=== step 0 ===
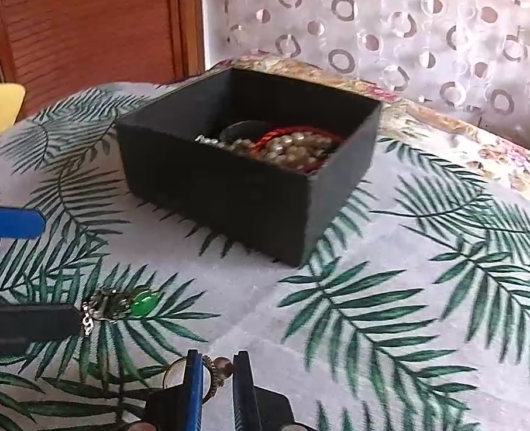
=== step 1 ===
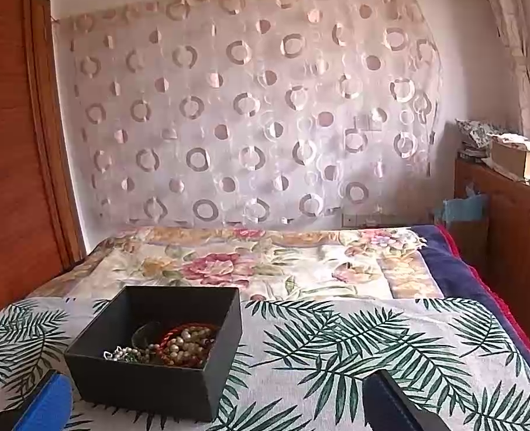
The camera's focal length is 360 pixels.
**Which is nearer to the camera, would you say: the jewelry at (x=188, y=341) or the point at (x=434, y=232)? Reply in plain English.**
Between the jewelry at (x=188, y=341) and the point at (x=434, y=232), the one more in the foreground is the jewelry at (x=188, y=341).

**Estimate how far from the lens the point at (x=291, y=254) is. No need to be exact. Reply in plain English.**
From the viewpoint of this photo, the point at (x=291, y=254) is 132 cm away.

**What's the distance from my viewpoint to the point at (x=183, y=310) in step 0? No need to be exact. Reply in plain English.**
The point at (x=183, y=310) in step 0 lies at roughly 16 cm from the camera.

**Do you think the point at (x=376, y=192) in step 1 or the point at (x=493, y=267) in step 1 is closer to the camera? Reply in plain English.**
Of the point at (x=376, y=192) in step 1 and the point at (x=493, y=267) in step 1, the one in front from the camera's view is the point at (x=493, y=267) in step 1.

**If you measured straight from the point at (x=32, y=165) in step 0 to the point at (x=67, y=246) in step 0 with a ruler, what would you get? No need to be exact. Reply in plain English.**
The distance separating the point at (x=32, y=165) in step 0 and the point at (x=67, y=246) in step 0 is roughly 14 cm.

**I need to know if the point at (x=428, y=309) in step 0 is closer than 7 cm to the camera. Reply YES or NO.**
NO

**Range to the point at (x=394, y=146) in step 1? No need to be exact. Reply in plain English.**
The camera is separated from the point at (x=394, y=146) in step 1 by 205 cm.

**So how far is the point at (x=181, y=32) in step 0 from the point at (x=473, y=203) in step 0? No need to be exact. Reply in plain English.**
The distance from the point at (x=181, y=32) in step 0 to the point at (x=473, y=203) in step 0 is 133 cm.

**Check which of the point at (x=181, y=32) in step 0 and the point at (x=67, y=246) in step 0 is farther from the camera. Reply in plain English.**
Of the pair the point at (x=181, y=32) in step 0 and the point at (x=67, y=246) in step 0, the one farther out is the point at (x=181, y=32) in step 0.

